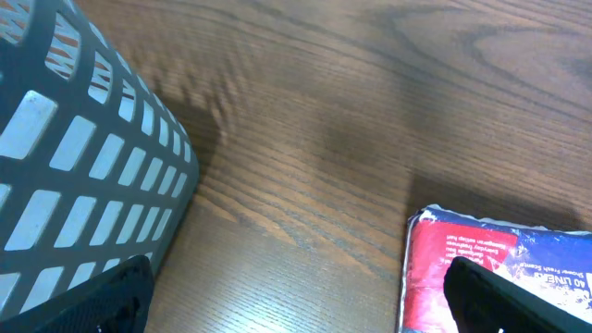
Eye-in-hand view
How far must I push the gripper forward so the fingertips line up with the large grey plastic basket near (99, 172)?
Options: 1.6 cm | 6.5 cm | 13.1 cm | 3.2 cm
6.5 cm
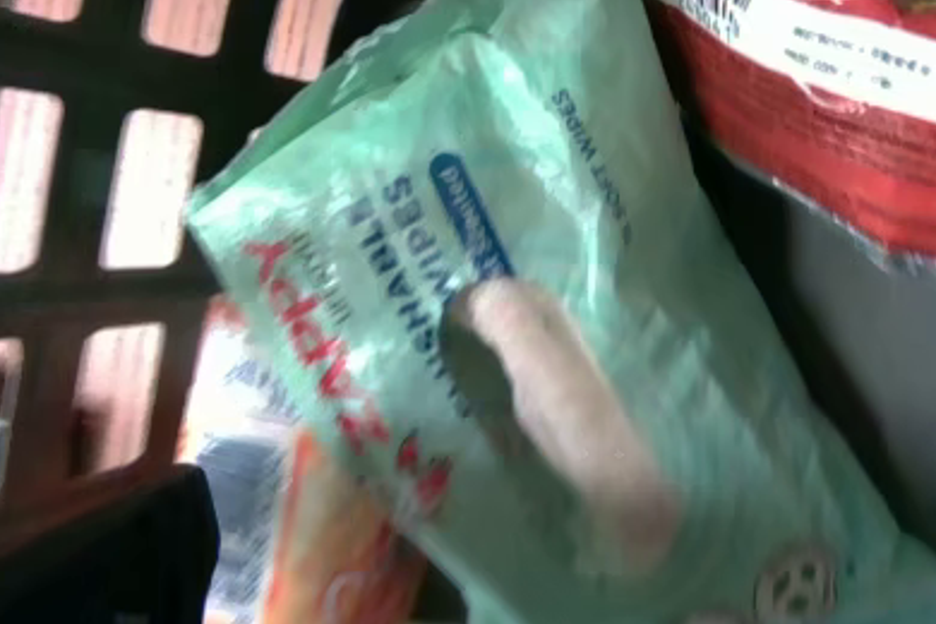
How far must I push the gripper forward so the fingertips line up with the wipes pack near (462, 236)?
2.1 cm.
